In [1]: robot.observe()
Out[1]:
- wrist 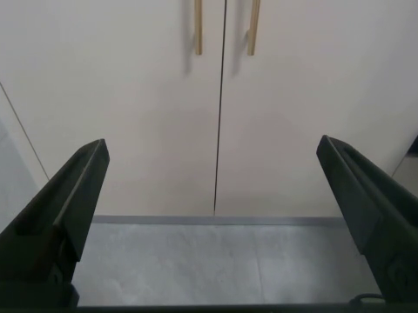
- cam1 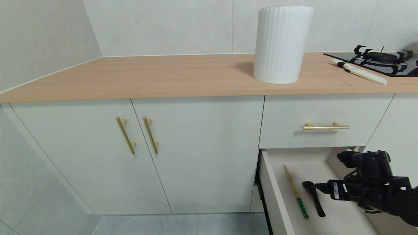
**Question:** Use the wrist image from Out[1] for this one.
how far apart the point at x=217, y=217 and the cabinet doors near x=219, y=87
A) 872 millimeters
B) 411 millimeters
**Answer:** B) 411 millimeters

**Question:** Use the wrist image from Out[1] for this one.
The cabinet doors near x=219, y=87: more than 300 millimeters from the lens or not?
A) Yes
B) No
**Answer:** A) Yes

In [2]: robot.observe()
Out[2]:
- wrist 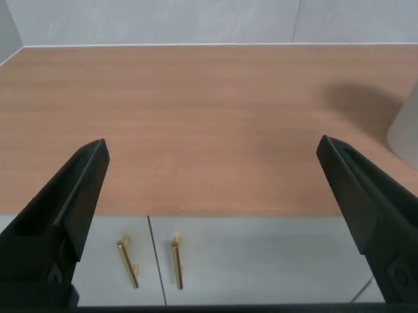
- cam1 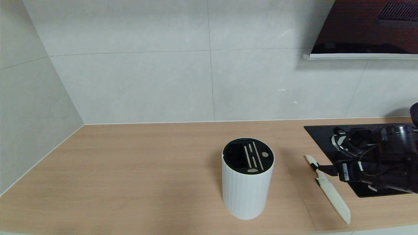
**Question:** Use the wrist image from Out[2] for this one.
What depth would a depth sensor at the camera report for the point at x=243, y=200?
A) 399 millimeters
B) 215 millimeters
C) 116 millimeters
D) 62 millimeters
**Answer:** A) 399 millimeters

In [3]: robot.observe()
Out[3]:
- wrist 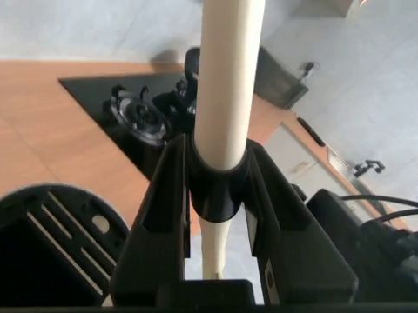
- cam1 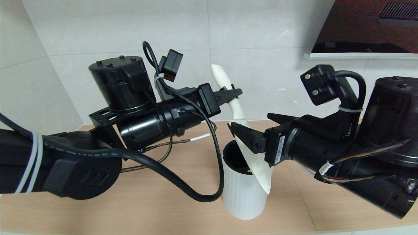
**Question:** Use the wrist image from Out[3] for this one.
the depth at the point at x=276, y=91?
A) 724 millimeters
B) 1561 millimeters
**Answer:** B) 1561 millimeters

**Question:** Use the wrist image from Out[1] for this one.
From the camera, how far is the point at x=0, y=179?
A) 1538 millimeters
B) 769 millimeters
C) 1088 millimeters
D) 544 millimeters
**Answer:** D) 544 millimeters

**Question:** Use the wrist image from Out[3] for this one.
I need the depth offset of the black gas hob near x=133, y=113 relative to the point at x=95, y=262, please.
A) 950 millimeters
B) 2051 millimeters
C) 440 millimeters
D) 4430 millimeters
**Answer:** C) 440 millimeters

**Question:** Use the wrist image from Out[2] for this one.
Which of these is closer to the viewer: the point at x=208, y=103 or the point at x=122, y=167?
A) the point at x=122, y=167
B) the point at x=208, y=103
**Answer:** A) the point at x=122, y=167

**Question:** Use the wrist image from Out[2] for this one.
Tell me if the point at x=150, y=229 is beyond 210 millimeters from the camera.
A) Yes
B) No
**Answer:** A) Yes

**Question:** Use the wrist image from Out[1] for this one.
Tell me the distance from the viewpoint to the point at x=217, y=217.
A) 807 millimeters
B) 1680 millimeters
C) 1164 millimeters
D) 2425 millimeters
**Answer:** A) 807 millimeters

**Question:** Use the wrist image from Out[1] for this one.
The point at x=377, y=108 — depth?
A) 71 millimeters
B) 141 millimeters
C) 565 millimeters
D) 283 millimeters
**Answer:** C) 565 millimeters

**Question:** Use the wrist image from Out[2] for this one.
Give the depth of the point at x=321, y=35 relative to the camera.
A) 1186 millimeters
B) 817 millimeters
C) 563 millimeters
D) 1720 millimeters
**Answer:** B) 817 millimeters

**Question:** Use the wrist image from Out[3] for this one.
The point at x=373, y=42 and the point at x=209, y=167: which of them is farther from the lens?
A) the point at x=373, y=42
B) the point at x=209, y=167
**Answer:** A) the point at x=373, y=42

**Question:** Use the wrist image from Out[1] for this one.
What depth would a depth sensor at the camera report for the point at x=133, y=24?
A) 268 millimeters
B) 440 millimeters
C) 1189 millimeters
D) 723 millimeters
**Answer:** B) 440 millimeters

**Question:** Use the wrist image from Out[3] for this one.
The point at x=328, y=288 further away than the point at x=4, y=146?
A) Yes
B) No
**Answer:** B) No

